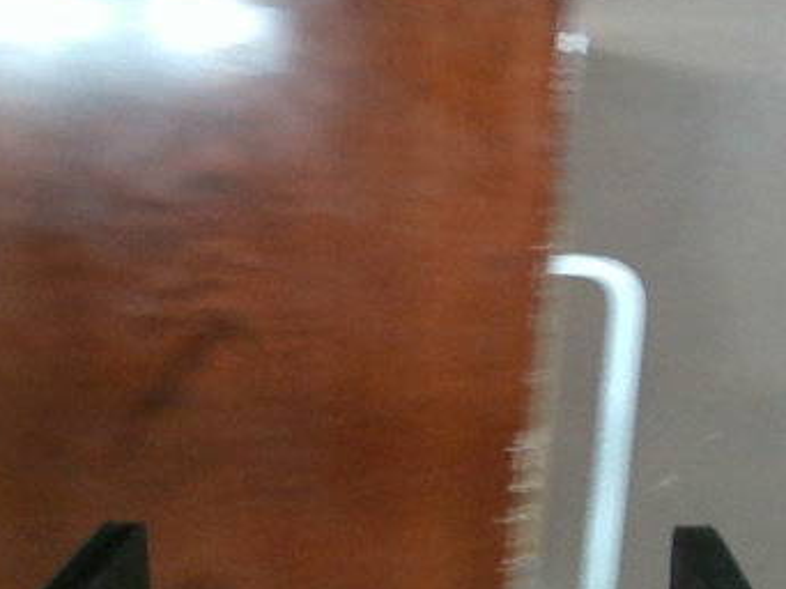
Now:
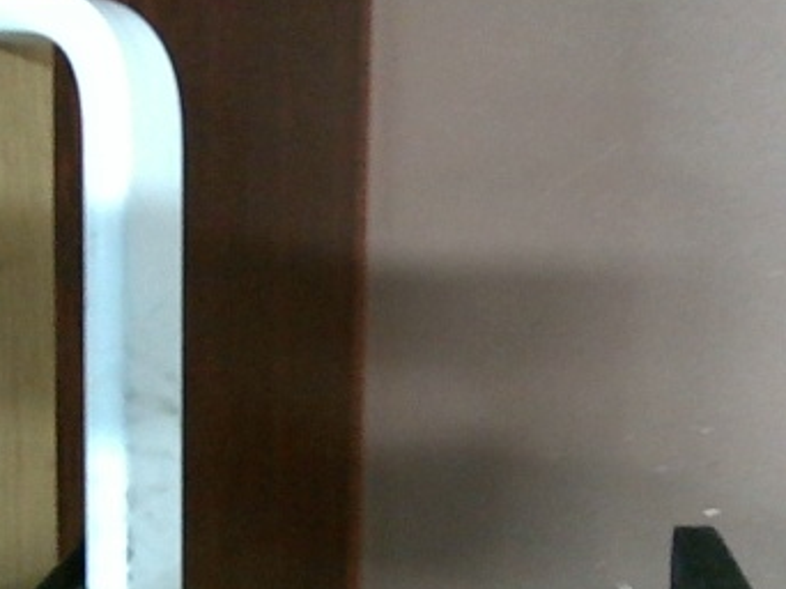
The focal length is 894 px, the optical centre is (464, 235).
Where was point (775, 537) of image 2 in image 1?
[742, 446]
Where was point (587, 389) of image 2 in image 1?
[652, 377]
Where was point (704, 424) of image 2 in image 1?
[711, 393]
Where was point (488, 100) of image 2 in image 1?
[607, 223]
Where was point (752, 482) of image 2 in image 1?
[733, 420]
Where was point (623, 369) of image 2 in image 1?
[672, 366]
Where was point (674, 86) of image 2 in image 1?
[708, 225]
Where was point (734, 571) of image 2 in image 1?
on the gripper
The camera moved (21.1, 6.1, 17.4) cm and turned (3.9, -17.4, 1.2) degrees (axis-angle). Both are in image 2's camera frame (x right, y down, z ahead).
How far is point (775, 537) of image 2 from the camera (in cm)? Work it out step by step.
In image 1: (742, 446)
Lens distortion: small
Without the rotation = (742, 446) rotated by (-3.9, 17.4, -1.2) degrees = (1099, 542)
Parallax in x = 1099 - 775 = 324 px
Pixels from centre = 1099 - 464 = 635 px
Depth = (focal length · move right - pixels from centre · move ahead) / parallax = (894 · 21.1 - 635 · 17.4) / 324 = (18863.4 - 11049) / 324 = 7814.4 / 324 = 24.1 cm
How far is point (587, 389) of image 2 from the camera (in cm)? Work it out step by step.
In image 1: (652, 377)
Lens distortion: small
Without the rotation = (652, 377) rotated by (-3.9, 17.4, -1.2) degrees = (975, 455)
Parallax in x = 975 - 587 = 388 px
Pixels from centre = 975 - 464 = 511 px
Depth = (focal length · move right - pixels from centre · move ahead) / parallax = (894 · 21.1 - 511 · 17.4) / 388 = (18863.4 - 8891.4) / 388 = 9972 / 388 = 25.7 cm
